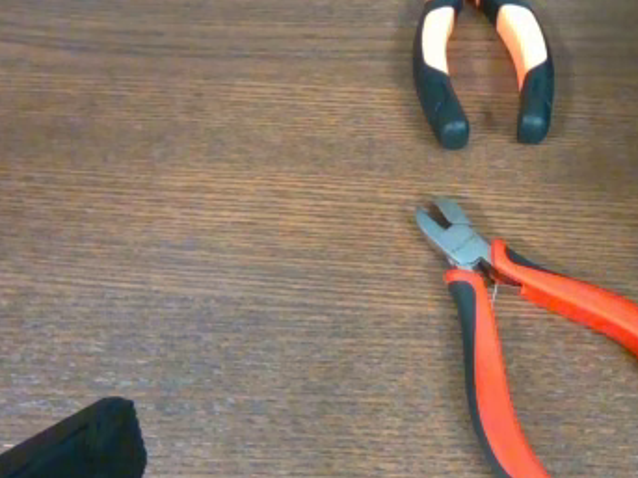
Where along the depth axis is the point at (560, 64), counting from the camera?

About 9.3in.

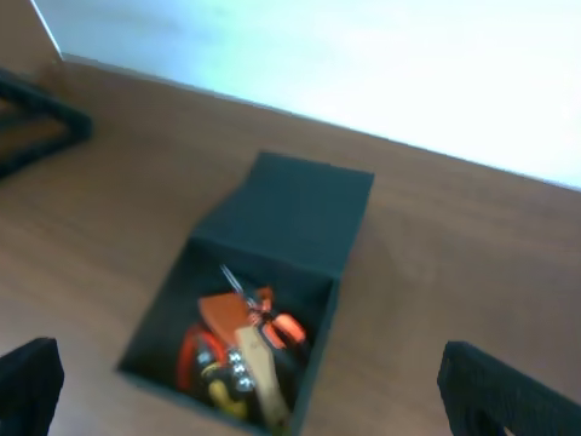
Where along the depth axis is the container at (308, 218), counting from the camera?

About 22.5in.

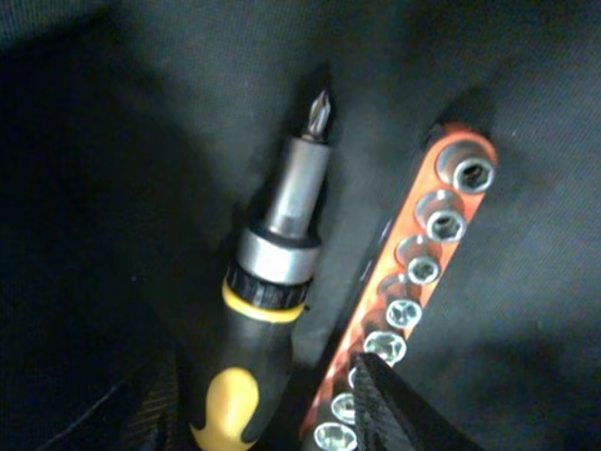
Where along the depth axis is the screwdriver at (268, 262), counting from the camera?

About 4.1in.

